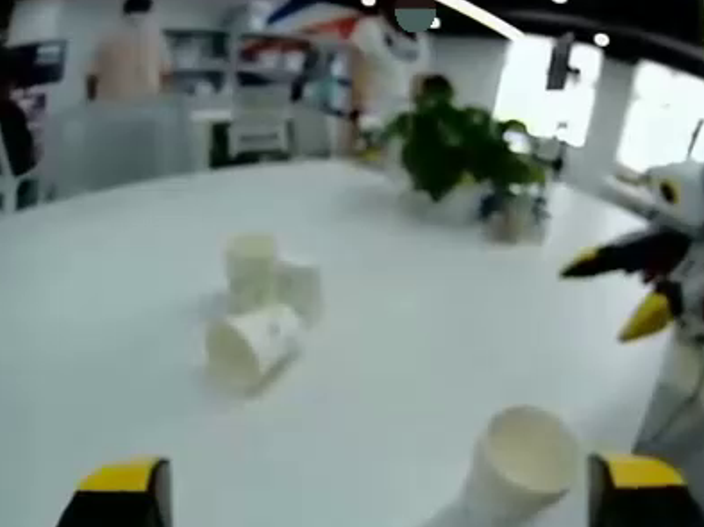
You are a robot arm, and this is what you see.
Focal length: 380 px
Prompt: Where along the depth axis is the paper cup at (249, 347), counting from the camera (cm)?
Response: 33.5

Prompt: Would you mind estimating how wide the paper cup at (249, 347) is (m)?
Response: 0.062

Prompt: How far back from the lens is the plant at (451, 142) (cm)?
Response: 70.4

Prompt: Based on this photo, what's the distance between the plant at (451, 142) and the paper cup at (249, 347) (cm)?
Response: 58.2

